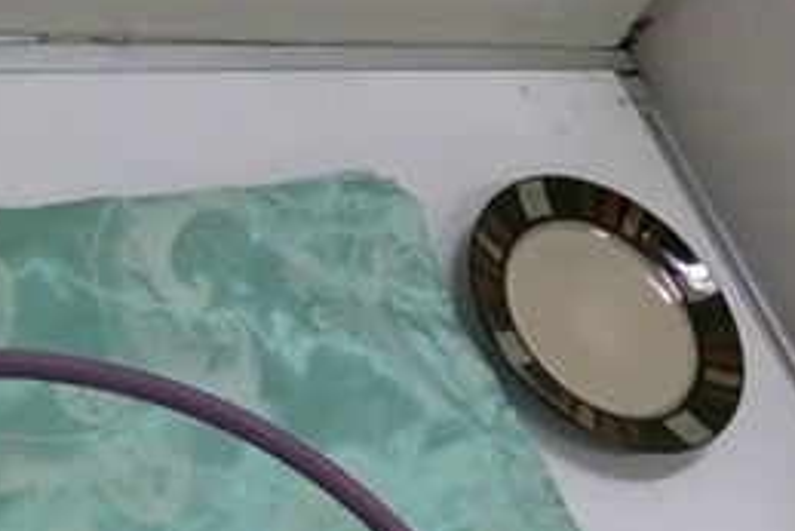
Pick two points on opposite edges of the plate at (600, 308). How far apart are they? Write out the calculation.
Real size ≈ 22.1 cm
Opposite edges: (481, 216), (733, 412)
Size in the image = sqrt((733 - 481)^2 + (412 - 216)^2) = 319 px
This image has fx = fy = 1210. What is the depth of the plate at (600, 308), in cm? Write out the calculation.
Distance from the camera = focal length * real size / size in the image = 1210 * 22.1 / 319 = 83.8 cm
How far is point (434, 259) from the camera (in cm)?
79.5
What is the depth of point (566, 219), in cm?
86.9
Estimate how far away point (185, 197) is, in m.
0.717
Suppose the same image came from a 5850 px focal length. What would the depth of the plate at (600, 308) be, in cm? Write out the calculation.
Distance from the camera = focal length * real size / size in the image = 5850 * 22.1 / 319 = 405.3 cm
